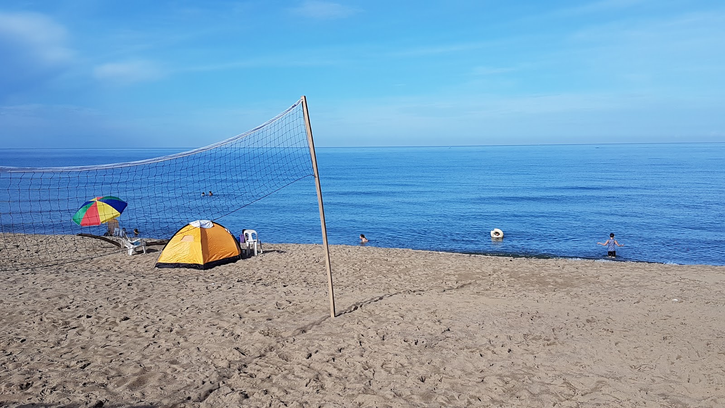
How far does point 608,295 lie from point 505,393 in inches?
234

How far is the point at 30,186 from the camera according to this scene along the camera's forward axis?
149 ft

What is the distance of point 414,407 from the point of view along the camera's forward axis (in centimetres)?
532

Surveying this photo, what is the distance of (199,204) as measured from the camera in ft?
120

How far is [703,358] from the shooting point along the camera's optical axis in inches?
261

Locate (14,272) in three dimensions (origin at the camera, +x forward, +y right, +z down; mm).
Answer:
(11516, -8367, 1649)

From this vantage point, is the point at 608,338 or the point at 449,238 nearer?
the point at 608,338

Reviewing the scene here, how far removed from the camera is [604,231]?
24234mm

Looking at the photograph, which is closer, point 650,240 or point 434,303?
point 434,303

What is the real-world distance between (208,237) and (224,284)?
268 cm

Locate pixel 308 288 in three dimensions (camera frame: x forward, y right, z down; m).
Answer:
(10.63, -1.19, 1.87)

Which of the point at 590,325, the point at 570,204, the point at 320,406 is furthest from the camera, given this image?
the point at 570,204

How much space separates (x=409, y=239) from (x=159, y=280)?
1400cm

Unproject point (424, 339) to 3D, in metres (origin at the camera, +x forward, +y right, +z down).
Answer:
(7.34, 0.95, 2.07)

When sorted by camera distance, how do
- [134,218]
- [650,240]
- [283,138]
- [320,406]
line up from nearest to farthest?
[320,406]
[283,138]
[650,240]
[134,218]

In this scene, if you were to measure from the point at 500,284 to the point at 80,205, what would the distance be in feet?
113

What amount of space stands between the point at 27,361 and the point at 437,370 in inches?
210

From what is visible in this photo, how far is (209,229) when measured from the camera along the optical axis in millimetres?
13430

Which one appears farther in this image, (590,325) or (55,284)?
(55,284)

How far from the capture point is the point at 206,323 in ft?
26.1

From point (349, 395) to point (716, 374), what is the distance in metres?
4.69

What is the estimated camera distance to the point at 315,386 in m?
5.78

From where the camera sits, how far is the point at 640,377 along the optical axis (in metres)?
6.07
